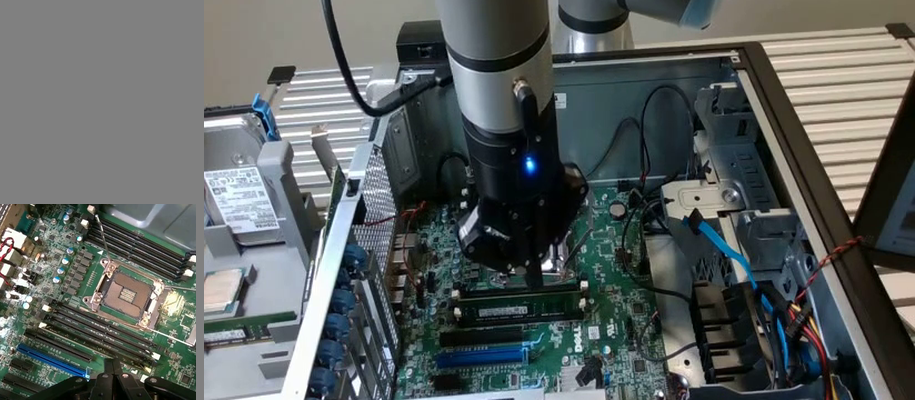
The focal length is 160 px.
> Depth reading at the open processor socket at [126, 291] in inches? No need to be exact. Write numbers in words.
Nine inches.
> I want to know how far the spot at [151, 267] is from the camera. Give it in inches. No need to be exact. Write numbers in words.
Nine inches.
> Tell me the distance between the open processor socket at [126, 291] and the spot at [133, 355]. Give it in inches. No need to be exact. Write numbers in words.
Three inches.
